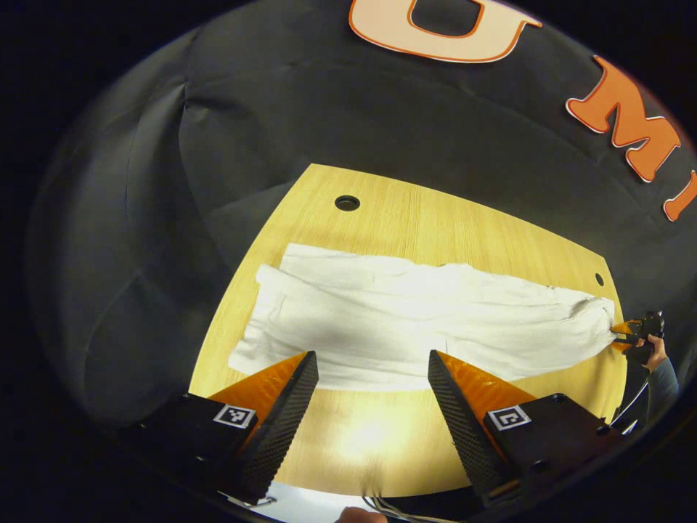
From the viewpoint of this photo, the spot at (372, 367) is 322 millimetres away.
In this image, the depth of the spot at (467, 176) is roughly 528 millimetres.
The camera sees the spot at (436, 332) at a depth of 367 millimetres.
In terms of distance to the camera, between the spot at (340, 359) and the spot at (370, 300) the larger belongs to the spot at (370, 300).
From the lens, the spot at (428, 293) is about 416 millimetres away.
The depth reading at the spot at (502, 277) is 459 millimetres.
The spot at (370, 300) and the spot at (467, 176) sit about 457 millimetres from each other.
